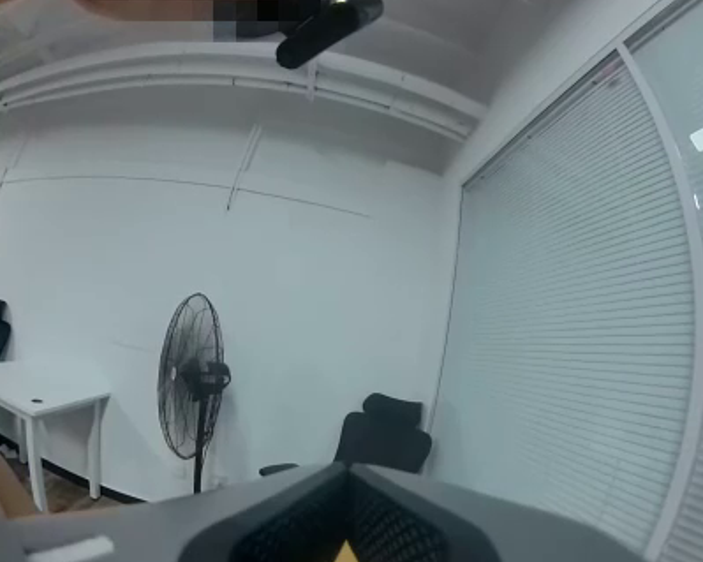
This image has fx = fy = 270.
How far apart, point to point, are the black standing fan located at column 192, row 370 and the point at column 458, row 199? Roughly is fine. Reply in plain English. Estimated: 173 centimeters.
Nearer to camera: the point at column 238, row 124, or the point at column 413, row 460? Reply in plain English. It looks like the point at column 413, row 460 is nearer.
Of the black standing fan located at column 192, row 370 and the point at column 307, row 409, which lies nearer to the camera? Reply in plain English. Should be the black standing fan located at column 192, row 370.
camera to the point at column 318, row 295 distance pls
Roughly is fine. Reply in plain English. The depth is 157 centimeters.
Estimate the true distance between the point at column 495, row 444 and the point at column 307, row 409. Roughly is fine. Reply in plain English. About 103 centimeters.
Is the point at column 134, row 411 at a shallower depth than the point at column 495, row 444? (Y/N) N.
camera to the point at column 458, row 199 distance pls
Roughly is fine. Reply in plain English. I'd estimate 156 centimeters.
